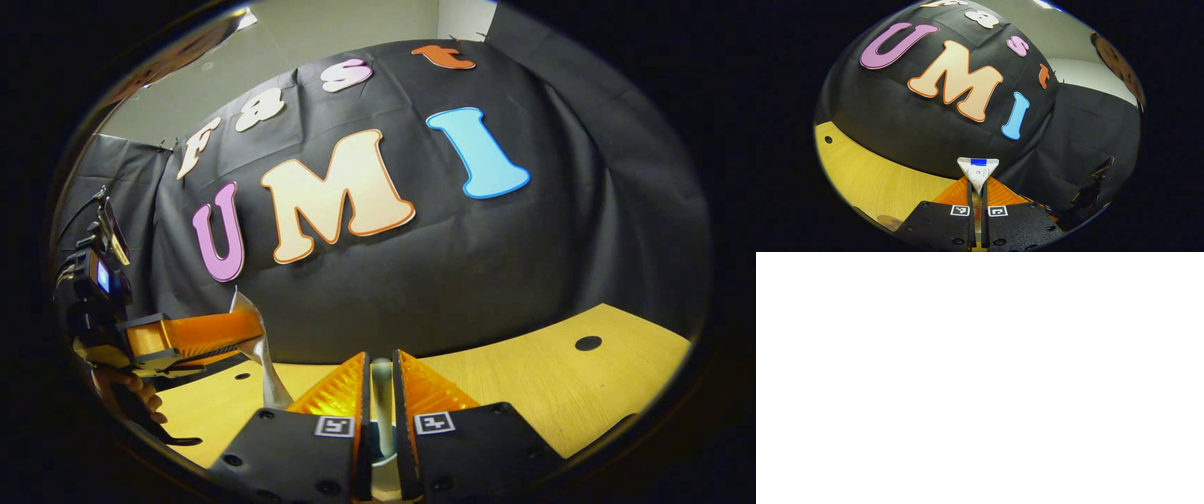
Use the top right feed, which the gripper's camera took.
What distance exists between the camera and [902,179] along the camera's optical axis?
11.67 inches

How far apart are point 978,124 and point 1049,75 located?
973 millimetres

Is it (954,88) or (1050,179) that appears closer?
(954,88)

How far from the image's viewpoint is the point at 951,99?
0.419m

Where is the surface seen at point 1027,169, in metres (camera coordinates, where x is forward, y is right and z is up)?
(0.878, 0.428, -0.427)

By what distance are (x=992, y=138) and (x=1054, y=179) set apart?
72.0 cm

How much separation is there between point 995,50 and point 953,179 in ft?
2.656

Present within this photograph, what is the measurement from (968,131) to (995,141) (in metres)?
0.180

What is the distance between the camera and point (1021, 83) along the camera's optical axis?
2.098ft

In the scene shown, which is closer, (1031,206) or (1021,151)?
(1031,206)

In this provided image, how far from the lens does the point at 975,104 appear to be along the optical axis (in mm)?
478

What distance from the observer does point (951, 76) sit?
1.291ft

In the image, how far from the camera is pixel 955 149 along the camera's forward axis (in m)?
0.472

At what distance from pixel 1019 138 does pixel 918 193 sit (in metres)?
0.680

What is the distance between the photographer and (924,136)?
388mm

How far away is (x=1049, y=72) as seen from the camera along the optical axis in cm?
85.7

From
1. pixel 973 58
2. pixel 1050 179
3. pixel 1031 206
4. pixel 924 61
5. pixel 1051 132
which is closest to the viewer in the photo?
pixel 1031 206

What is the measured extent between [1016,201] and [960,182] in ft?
0.221

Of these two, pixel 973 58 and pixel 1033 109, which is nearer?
pixel 973 58

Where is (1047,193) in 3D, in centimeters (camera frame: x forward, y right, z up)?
(67.6, 59.1, -65.3)

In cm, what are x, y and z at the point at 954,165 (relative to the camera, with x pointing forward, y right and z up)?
(49.0, -11.8, -19.9)

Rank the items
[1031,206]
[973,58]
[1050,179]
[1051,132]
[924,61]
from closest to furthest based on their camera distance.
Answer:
[1031,206]
[924,61]
[973,58]
[1050,179]
[1051,132]

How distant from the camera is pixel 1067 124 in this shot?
30.68 inches
